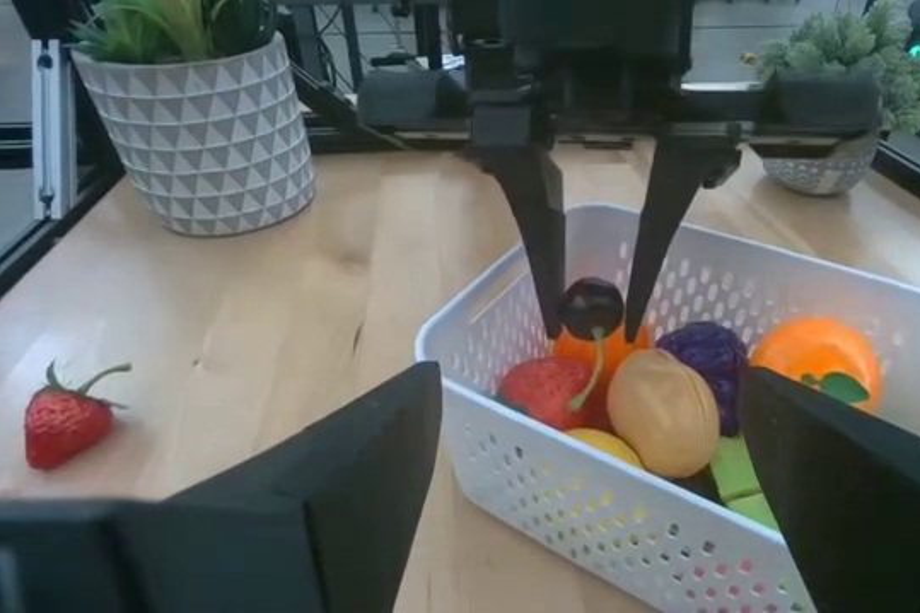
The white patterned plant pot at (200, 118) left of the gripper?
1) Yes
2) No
1)
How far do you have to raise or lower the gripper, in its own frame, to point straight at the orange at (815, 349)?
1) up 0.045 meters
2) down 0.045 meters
2)
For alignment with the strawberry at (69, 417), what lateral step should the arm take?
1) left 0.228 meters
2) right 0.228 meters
1)
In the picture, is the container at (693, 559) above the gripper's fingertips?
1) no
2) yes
1)
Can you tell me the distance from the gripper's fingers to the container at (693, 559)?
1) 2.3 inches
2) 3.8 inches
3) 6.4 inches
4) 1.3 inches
2)
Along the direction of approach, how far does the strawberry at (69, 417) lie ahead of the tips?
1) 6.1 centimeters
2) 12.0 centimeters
2)
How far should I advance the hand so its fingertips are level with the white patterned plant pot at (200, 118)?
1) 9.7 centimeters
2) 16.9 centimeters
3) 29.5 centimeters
3)
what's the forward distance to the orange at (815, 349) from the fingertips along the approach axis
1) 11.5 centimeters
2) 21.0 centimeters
1)
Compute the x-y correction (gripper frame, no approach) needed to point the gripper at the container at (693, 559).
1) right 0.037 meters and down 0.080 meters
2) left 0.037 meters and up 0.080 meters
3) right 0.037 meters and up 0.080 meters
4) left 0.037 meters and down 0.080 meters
1)
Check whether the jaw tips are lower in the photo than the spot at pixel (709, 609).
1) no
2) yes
1)
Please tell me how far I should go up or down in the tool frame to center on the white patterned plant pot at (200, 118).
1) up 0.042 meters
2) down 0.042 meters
1)
